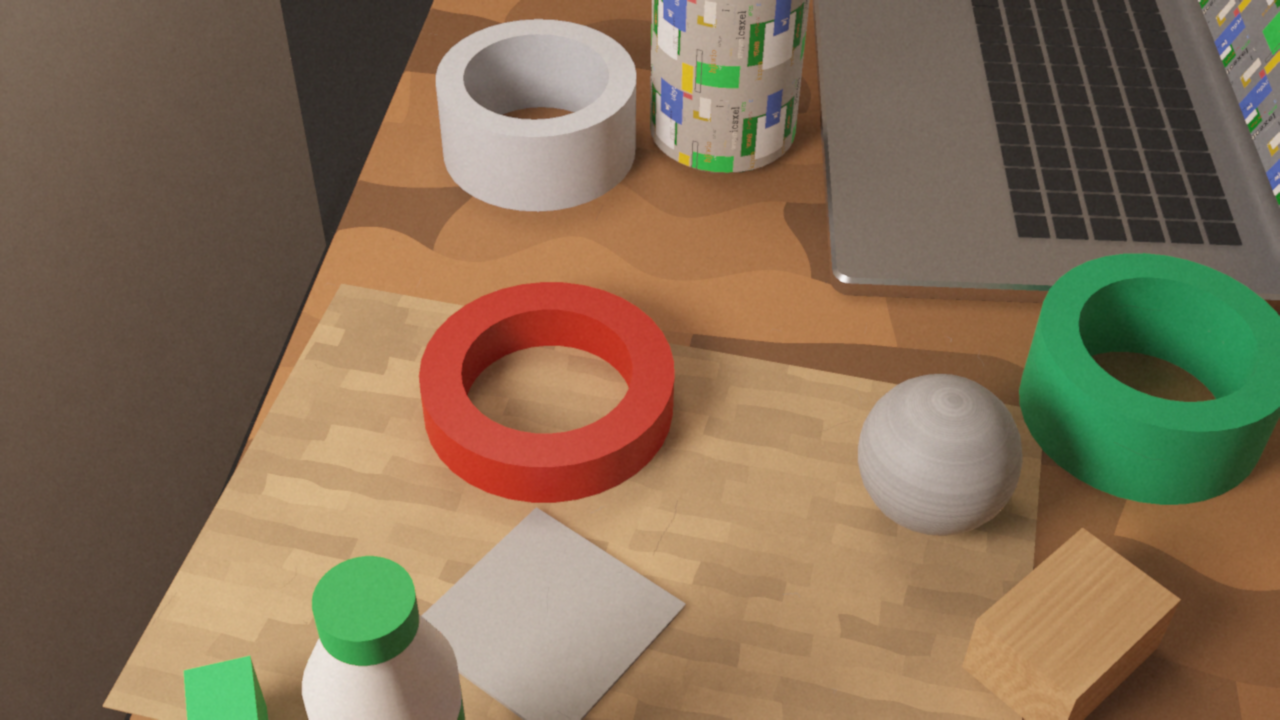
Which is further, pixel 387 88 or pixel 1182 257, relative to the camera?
pixel 387 88

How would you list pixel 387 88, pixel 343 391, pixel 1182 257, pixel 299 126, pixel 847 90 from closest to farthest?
pixel 343 391 < pixel 1182 257 < pixel 847 90 < pixel 299 126 < pixel 387 88

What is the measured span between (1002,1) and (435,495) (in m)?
0.48

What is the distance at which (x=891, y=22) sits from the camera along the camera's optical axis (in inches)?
34.36

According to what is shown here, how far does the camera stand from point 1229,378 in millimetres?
667

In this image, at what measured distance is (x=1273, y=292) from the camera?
2.345 ft

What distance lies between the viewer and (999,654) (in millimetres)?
556

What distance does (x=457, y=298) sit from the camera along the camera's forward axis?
2.372 feet

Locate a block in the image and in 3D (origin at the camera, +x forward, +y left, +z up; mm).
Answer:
[1069, 631], at (553, -160, -101)

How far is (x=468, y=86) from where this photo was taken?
78.6cm

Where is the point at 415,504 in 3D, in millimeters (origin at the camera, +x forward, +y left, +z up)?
(633, 96, -62)

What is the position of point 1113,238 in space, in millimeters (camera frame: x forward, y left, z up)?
(739, -236, 61)

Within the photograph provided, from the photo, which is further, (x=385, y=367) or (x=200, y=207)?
(x=200, y=207)

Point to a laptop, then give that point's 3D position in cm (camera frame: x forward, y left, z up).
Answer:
(1046,141), at (79.3, -21.8, 11.7)

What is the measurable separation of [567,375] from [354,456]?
0.343 ft

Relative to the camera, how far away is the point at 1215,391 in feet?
2.23

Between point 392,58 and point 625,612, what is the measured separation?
5.118 feet

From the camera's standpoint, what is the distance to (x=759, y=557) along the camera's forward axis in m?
0.62

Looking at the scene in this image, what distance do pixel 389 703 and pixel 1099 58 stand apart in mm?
597
